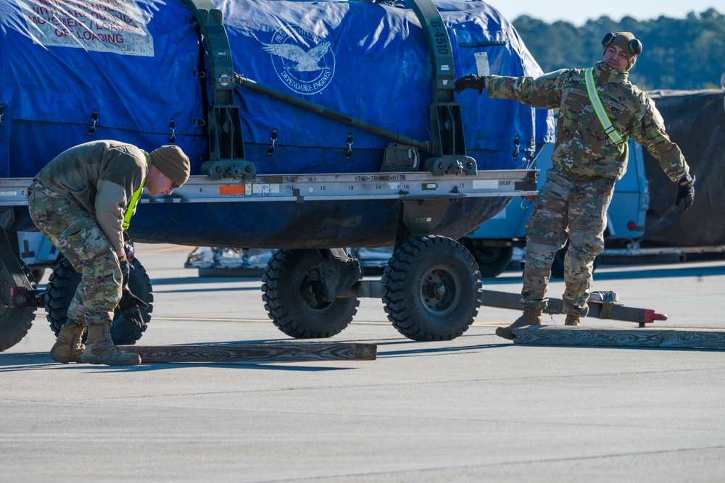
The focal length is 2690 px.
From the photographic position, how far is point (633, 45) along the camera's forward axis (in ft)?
67.7

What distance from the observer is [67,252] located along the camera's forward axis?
1775 cm

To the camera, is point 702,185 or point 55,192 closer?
point 55,192

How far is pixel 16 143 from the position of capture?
19.6 metres

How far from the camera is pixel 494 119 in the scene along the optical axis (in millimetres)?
23406

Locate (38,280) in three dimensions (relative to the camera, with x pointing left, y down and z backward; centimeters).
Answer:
(454, 55, -3775)

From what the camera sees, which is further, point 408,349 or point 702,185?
point 702,185

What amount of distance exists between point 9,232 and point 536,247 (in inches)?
163

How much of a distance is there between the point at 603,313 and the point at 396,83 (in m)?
2.66

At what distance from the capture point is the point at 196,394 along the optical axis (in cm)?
1554

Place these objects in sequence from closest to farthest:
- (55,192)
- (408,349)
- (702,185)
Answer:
(55,192) → (408,349) → (702,185)

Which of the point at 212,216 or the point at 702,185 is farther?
the point at 702,185

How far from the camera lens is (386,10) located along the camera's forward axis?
22969 millimetres

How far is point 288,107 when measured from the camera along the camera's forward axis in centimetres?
2164

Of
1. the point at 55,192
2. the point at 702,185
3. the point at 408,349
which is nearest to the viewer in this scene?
the point at 55,192

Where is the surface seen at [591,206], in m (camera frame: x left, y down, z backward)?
(-1.79, -0.27, -21.06)

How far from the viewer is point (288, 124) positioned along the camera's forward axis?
21.6 meters

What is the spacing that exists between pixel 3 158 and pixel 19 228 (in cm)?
109

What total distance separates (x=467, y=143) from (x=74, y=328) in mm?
5805

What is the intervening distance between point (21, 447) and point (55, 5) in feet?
26.4

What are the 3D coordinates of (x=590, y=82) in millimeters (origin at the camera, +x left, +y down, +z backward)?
(-1763, -1233, -20828)

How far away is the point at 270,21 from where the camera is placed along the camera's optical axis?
854 inches

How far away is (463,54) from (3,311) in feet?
15.4
